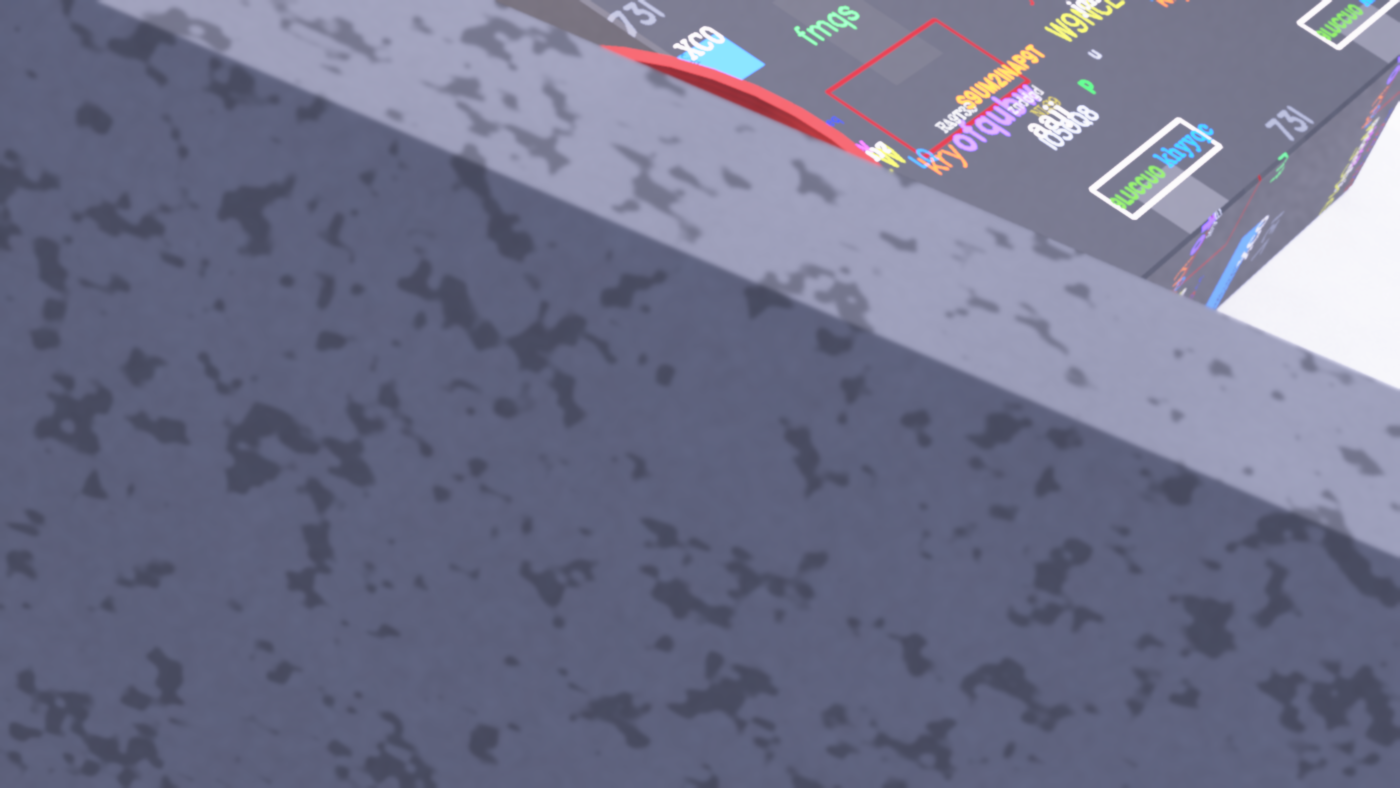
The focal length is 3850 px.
The image puts the spot at (1369, 163) at a depth of 86.9 cm.
The estimated depth of the spot at (1227, 99) from the camera is 77.3 cm.
The distance between the lens and the spot at (707, 691) is 28.6 cm.
Measured from the camera, the closer of the spot at (772, 42) and the spot at (759, 653) is the spot at (759, 653).
